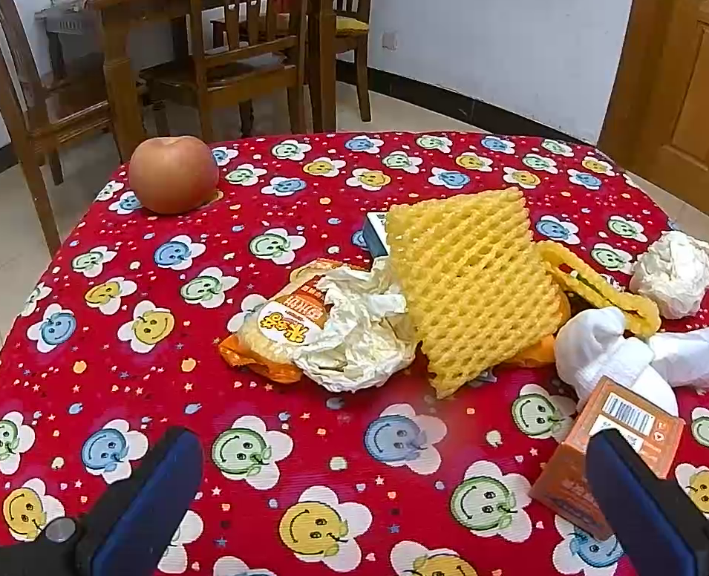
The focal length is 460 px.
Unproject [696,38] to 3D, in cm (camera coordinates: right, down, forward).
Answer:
(125.0, -96.3, 116.0)

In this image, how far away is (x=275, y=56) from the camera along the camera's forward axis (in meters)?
1.269

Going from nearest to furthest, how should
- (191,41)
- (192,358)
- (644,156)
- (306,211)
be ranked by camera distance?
(192,358), (306,211), (191,41), (644,156)

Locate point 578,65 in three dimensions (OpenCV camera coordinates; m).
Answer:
(0.825, -0.853, 1.429)

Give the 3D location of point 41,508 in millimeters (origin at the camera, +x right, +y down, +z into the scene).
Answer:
(-157, 105, 165)

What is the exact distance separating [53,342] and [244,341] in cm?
14.1

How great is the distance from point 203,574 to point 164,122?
5.104 ft

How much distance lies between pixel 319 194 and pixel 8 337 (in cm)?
26.9

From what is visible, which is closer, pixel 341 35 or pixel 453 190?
pixel 453 190

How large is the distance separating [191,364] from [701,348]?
290 millimetres

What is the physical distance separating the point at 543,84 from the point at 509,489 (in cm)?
179.8

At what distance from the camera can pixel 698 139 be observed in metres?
1.353

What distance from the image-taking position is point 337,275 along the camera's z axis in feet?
0.793

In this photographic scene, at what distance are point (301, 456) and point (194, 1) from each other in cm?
110.6

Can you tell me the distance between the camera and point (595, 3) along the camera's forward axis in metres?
1.241

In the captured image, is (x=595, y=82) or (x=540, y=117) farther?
(x=540, y=117)

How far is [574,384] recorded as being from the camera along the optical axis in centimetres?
19.9

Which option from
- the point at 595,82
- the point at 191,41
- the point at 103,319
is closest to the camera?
the point at 103,319

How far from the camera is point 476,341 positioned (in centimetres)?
20.0

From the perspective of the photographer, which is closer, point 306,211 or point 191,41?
point 306,211

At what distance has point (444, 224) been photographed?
203 mm

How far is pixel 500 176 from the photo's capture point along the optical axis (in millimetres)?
404

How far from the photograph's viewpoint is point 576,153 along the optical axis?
1.499 feet
